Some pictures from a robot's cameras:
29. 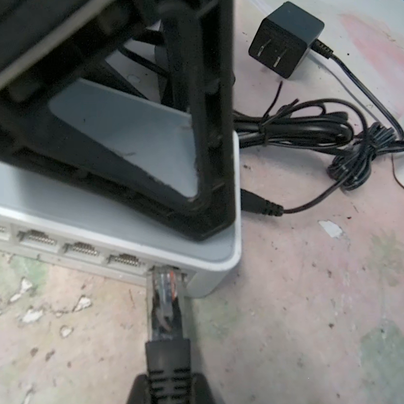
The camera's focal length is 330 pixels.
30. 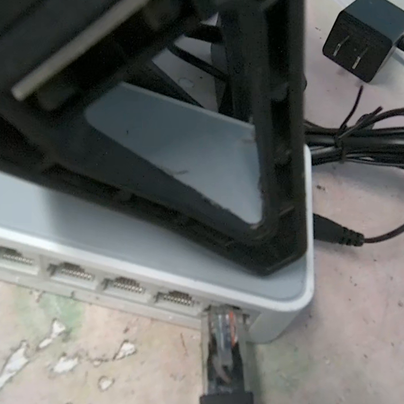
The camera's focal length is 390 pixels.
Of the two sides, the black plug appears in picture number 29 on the right.
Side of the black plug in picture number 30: right.
